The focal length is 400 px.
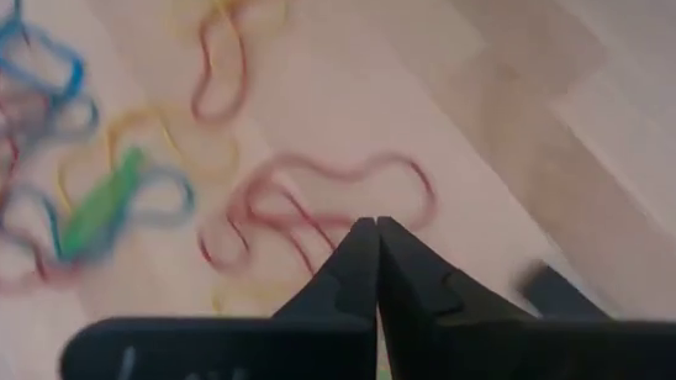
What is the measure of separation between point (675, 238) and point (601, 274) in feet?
0.14

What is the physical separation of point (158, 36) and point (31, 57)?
0.09 meters

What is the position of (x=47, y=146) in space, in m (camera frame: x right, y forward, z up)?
(-0.185, 0.247, 0.028)

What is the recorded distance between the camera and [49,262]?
0.764 ft

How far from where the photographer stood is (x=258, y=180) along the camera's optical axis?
0.23 meters

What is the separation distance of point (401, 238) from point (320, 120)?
0.500 ft

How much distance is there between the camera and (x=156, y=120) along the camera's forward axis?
0.801ft

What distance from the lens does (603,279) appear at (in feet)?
0.68

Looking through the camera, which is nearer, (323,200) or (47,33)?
(323,200)

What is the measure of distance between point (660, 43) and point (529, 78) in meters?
0.07

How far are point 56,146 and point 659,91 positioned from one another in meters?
0.36

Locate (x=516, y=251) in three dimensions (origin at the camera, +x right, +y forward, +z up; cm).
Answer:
(9.3, 21.2, -3.2)

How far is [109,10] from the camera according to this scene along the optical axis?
26.2 cm

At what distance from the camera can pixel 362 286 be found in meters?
0.07

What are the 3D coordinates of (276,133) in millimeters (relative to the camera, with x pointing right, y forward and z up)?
(-36, 236, 33)

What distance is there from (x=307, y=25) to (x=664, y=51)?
0.20m

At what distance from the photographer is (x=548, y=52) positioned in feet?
0.76

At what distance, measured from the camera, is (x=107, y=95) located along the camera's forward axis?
250 mm

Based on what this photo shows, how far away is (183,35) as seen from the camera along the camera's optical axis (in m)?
0.25

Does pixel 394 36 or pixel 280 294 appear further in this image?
pixel 394 36

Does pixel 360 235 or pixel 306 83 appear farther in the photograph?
pixel 306 83

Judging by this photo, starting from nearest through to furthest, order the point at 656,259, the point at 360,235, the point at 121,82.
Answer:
the point at 360,235 → the point at 656,259 → the point at 121,82

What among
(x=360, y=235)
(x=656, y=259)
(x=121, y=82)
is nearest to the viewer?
(x=360, y=235)
